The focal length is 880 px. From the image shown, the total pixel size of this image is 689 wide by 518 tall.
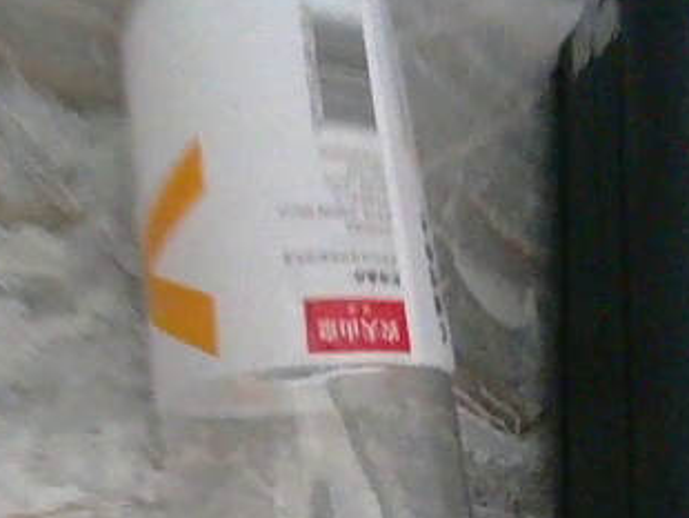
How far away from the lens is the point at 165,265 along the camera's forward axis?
18.0cm

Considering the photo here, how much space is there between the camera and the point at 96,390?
215 millimetres

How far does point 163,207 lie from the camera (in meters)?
0.184

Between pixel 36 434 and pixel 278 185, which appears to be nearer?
pixel 278 185

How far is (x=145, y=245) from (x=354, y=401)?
0.196ft

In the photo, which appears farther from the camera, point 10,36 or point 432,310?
point 10,36

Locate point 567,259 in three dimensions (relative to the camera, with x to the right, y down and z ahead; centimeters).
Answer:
(6.0, 0.0, 24.4)

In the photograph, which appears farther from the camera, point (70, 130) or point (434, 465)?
point (70, 130)

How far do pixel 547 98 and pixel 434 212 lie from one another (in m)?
0.059

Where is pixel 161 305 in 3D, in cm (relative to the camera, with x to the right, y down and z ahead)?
(-3.9, 1.0, 18.1)

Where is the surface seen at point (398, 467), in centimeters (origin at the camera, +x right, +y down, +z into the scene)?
(1.0, 4.1, 16.9)

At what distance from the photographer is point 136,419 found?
215mm

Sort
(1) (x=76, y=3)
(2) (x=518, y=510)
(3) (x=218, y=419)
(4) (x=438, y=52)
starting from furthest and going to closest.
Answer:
(4) (x=438, y=52) → (1) (x=76, y=3) → (2) (x=518, y=510) → (3) (x=218, y=419)

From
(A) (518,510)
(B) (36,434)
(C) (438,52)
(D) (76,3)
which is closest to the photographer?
(B) (36,434)

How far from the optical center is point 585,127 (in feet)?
0.807

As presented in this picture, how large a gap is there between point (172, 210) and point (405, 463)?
0.070m

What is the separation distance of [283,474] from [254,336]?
2.7 cm

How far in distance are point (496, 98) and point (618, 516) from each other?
0.455 feet

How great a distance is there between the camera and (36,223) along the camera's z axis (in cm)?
22.7

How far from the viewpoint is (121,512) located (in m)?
0.205

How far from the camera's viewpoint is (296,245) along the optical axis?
0.558 ft

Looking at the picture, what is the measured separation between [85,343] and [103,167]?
51 mm

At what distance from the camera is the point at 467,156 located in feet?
0.890
